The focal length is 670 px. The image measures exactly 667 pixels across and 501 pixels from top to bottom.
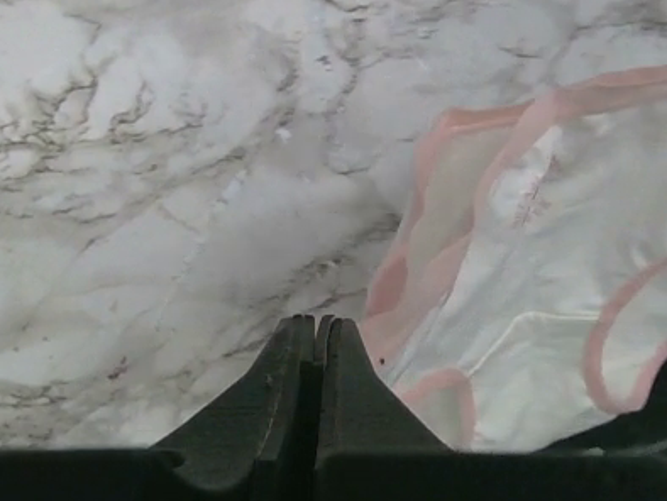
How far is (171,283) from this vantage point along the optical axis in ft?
1.17

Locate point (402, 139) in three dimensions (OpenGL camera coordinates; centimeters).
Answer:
(4.0, 6.4, -38.3)

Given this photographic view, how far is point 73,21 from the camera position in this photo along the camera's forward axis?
13.12 inches

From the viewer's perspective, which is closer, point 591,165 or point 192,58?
point 591,165

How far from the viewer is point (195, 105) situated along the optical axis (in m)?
0.35

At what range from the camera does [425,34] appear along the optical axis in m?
0.38

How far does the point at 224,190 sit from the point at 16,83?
0.11 metres

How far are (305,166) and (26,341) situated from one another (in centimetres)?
17.1

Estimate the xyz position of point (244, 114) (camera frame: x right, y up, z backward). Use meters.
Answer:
(-0.048, 0.074, -0.359)

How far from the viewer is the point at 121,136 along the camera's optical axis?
344mm

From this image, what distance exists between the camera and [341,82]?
0.37 meters

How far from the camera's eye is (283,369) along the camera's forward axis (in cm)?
10.7

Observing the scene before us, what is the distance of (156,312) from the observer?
1.166ft

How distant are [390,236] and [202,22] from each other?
0.509ft

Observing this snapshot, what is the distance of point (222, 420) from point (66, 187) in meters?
0.28

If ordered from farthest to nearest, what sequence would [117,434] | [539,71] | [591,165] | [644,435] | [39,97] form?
[644,435] → [539,71] → [117,434] → [39,97] → [591,165]

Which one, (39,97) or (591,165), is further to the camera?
(39,97)

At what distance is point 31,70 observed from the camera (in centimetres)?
33.0

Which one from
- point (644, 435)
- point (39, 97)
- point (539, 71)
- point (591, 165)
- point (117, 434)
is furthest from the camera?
point (644, 435)

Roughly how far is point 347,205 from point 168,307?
0.11 metres

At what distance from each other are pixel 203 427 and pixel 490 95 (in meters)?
0.35

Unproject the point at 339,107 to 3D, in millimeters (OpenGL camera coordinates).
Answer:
(3, 80, -372)

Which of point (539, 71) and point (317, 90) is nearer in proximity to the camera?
point (317, 90)
